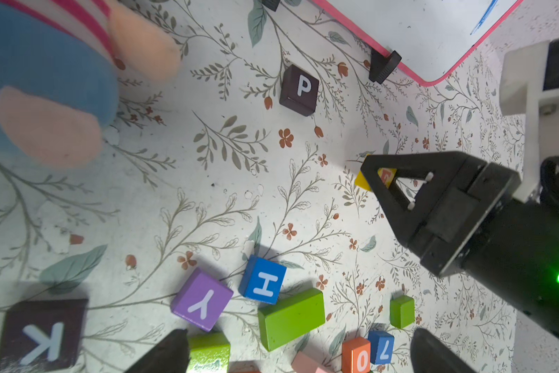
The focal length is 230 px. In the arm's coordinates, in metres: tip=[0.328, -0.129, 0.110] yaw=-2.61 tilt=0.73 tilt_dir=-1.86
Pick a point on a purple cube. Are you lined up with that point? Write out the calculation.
Purple cube: at (199, 303)
Where the gripper would land if lowered vertically: (231, 278)
Gap right in the image ≈ -0.025 m
Gap up in the image ≈ -0.009 m
Image right, in the arm's axes = (cos(yaw), sin(yaw)) = (cos(-2.61), sin(-2.61)) = (-0.862, -0.507)
Image up, in the arm's axes = (-sin(yaw), cos(yaw)) = (0.507, -0.862)
Move = gap right × image right + gap up × image up = -0.025 × (-0.862, -0.507) + (-0.009) × (0.507, -0.862) = (0.017, 0.020) m
New position = tip + move = (0.328, -0.129) + (0.017, 0.020) = (0.345, -0.109) m
Length of the move = √(0.017² + 0.020²) = 0.026 m
Lined up (within 0.02 m)? 0.026 ≥ 0.02, so no
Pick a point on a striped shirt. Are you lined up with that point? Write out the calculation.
Striped shirt: at (80, 18)
Where the gripper would land if lowered vertically: (231, 278)
Gap right in the image ≈ -0.076 m
Gap up in the image ≈ 0.122 m
Image right, in the arm's axes = (cos(yaw), sin(yaw)) = (cos(-2.61), sin(-2.61)) = (-0.862, -0.507)
Image up, in the arm's axes = (-sin(yaw), cos(yaw)) = (0.507, -0.862)
Move = gap right × image right + gap up × image up = -0.076 × (-0.862, -0.507) + 0.122 × (0.507, -0.862) = (0.127, -0.067) m
New position = tip + move = (0.328, -0.129) + (0.127, -0.067) = (0.455, -0.196) m
Length of the move = √(0.127² + (-0.067)²) = 0.144 m
Lined up (within 0.02 m)? 0.144 ≥ 0.02, so no
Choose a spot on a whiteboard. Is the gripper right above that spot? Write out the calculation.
Whiteboard: at (423, 28)
Where the gripper would land if lowered vertically: (231, 278)
Gap right in the image ≈ 0.187 m
Gap up in the image ≈ 0.227 m
Image right, in the arm's axes = (cos(yaw), sin(yaw)) = (cos(-2.61), sin(-2.61)) = (-0.862, -0.507)
Image up, in the arm's axes = (-sin(yaw), cos(yaw)) = (0.507, -0.862)
Move = gap right × image right + gap up × image up = 0.187 × (-0.862, -0.507) + 0.227 × (0.507, -0.862) = (-0.046, -0.290) m
New position = tip + move = (0.328, -0.129) + (-0.046, -0.290) = (0.282, -0.419) m
Length of the move = √((-0.046)² + (-0.290)²) = 0.294 m
Lined up (within 0.02 m)? 0.294 ≥ 0.02, so no
